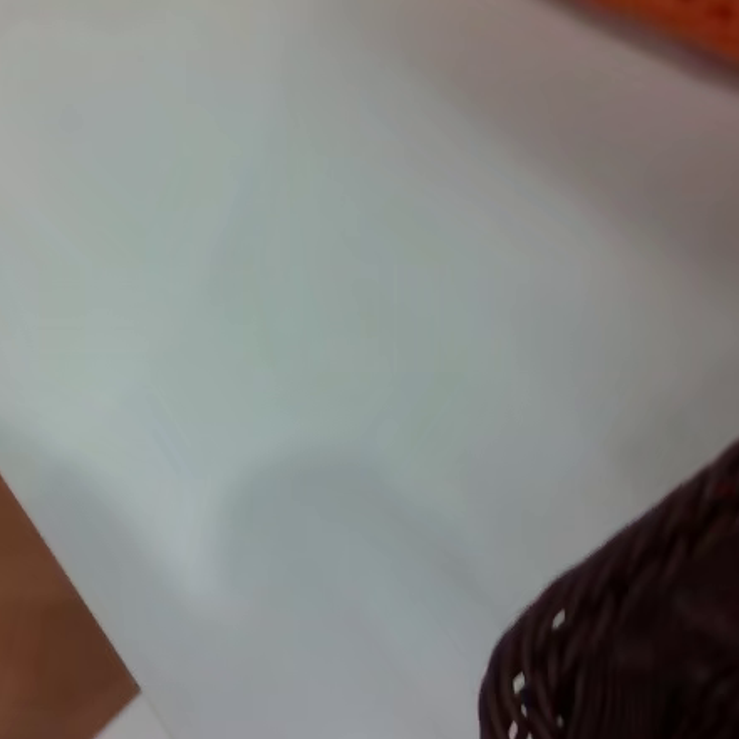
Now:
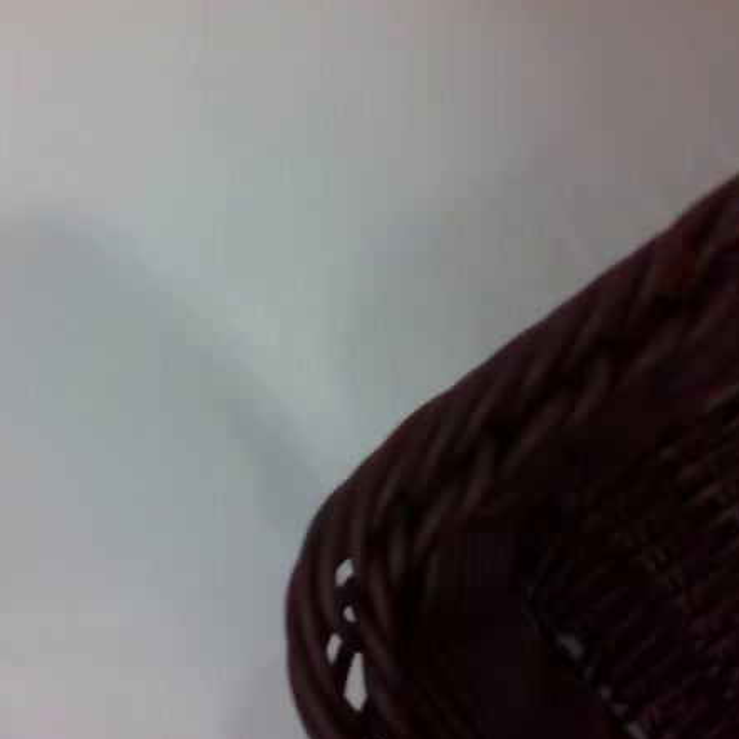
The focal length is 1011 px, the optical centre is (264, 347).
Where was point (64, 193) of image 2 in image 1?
[336, 442]
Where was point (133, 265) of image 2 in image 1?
[386, 493]
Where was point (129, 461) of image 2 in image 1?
[385, 643]
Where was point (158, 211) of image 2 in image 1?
[404, 454]
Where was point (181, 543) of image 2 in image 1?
[427, 710]
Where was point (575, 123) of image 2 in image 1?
[718, 389]
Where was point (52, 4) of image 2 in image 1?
[329, 315]
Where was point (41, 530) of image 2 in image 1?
[317, 697]
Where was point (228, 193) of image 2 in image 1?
[456, 441]
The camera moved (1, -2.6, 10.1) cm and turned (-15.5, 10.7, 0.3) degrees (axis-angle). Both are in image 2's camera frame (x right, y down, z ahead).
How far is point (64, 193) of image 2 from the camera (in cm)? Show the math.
In image 1: (336, 442)
Lens distortion: small
Corrected for the turn = (336, 442) rotated by (15.5, -10.7, -0.3) degrees = (145, 165)
Disparity in x = 145 - 64 = 81 px
Pixels from centre = 145 - 264 = -119 px
Depth = (focal length * move right - pixels from centre * move ahead) / disparity = (1011 * 1 - (-119) * 10.1) / 81 = (1011 - (-1201.9)) / 81 = 2212.9 / 81 = 27.3 cm
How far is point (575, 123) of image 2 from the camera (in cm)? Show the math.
In image 1: (718, 389)
Lens distortion: small
Corrected for the turn = (718, 389) rotated by (15.5, -10.7, -0.3) degrees = (513, 115)
Disparity in x = 513 - 575 = -62 px
Pixels from centre = 513 - 264 = 249 px
Depth = (focal length * move right - pixels from centre * move ahead) / disparity = (1011 * 1 - 249 * 10.1) / (-62) = (1011 - 2514.9) / (-62) = -1503.9 / (-62) = 24.3 cm
